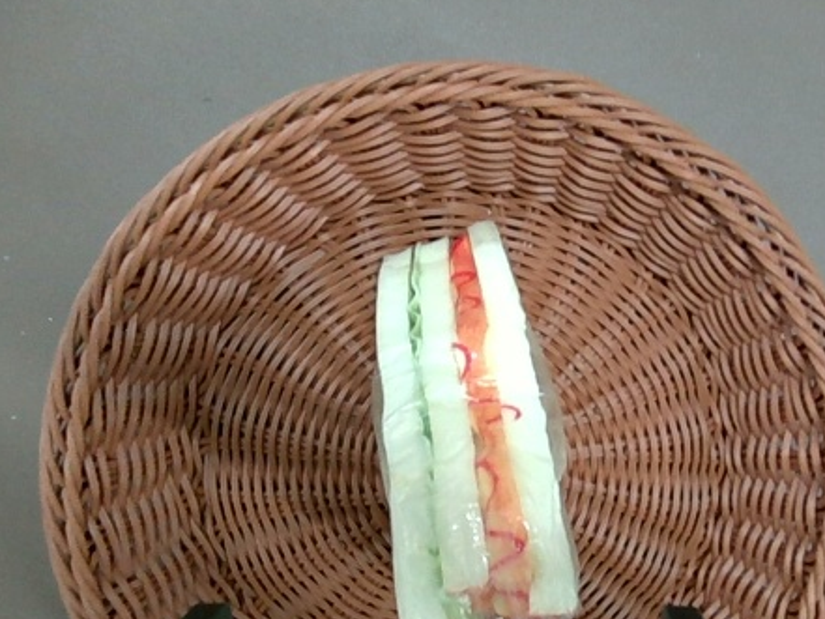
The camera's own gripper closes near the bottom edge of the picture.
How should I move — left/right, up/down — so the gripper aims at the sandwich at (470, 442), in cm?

right 0.2 and up 2.8

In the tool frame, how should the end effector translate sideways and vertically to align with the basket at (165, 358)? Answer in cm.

left 11.5 and up 4.4

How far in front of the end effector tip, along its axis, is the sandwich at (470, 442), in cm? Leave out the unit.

5.0

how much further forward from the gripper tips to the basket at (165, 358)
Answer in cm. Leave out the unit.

11.7

